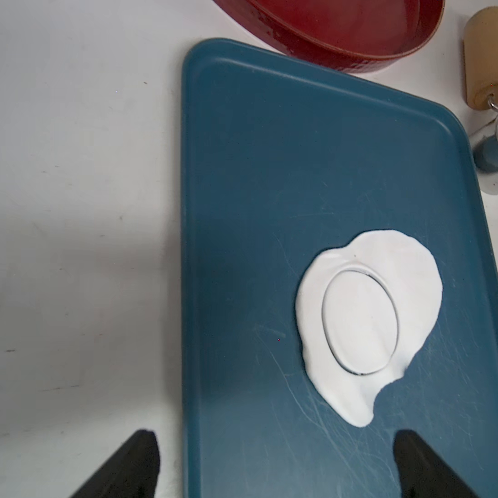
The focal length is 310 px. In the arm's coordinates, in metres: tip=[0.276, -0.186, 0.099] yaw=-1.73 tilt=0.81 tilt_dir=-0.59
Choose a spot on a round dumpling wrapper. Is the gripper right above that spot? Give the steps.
Round dumpling wrapper: pixel (360, 322)
Spot straight below the gripper: (217, 403)
Gap right in the image ≈ 0.094 m
Gap up in the image ≈ 0.043 m
Image right, in the arm's axes = (cos(yaw), sin(yaw)) = (cos(-1.73), sin(-1.73)) = (-0.159, -0.987)
Image up, in the arm's axes = (-sin(yaw), cos(yaw)) = (0.987, -0.159)
Move = gap right × image right + gap up × image up = 0.094 × (-0.159, -0.987) + 0.043 × (0.987, -0.159) = (0.027, -0.100) m
Target = tip + move = (0.276, -0.186) + (0.027, -0.100) = (0.303, -0.286) m
Distance to move = √(0.027² + (-0.100)²) = 0.104 m
Lined up (within 0.02 m)? 0.104 ≥ 0.02, so no
